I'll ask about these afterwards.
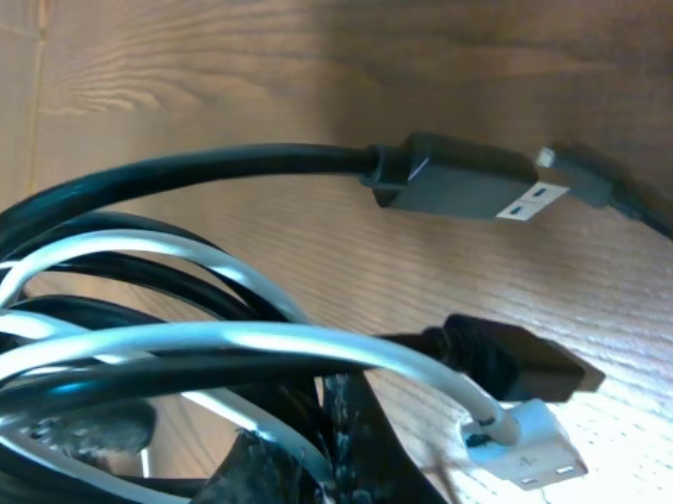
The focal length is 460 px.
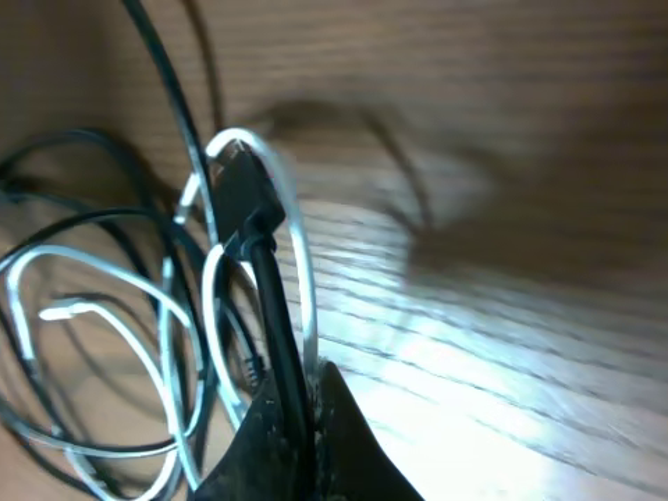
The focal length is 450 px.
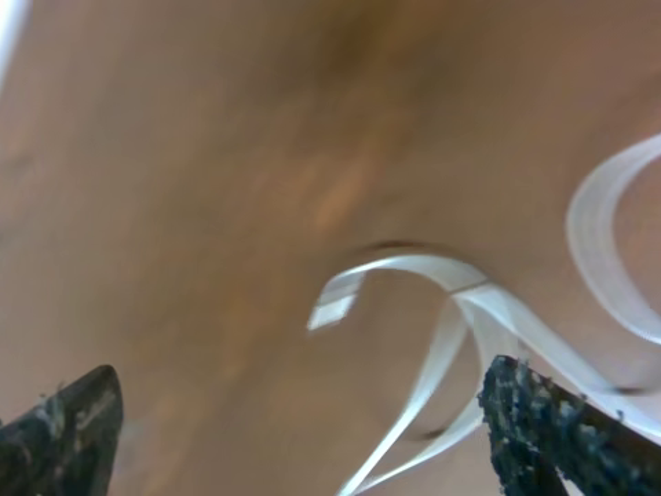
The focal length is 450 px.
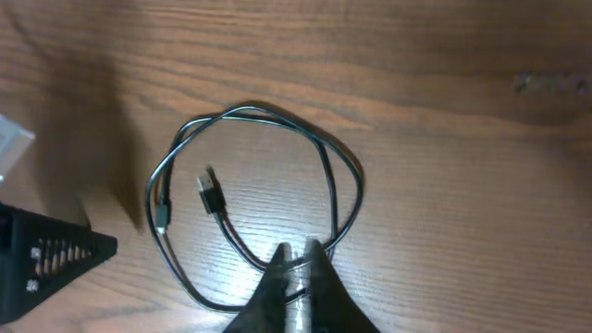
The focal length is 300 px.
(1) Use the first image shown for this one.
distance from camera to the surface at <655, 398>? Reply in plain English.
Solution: Estimated at 14.2 cm.
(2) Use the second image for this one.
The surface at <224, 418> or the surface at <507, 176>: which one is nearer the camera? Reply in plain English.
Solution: Looks like the surface at <507, 176>.
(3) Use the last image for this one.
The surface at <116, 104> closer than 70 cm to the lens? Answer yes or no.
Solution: Yes.
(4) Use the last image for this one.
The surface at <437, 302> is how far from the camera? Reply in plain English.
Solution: Maybe 23.3 cm.
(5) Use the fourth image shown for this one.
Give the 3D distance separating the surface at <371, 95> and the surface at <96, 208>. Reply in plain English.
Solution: The distance is about 27.6 cm.
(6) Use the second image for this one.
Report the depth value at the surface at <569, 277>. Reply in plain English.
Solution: Looks like 10.7 cm.
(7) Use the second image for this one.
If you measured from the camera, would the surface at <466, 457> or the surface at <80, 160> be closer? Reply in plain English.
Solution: The surface at <466, 457>.
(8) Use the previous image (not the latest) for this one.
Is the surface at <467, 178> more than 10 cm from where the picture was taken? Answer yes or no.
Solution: Yes.
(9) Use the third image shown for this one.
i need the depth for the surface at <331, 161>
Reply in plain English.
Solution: Looks like 26.3 cm.
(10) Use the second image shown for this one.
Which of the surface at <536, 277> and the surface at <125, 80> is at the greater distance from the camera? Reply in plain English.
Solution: The surface at <125, 80>, I'd say.
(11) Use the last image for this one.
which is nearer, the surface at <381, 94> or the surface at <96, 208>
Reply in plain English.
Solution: Going with the surface at <381, 94>.
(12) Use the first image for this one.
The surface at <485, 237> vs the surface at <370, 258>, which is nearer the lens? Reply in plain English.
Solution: That's the surface at <485, 237>.
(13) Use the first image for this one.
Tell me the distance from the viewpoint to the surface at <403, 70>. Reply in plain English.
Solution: Somewhere near 21.1 cm.
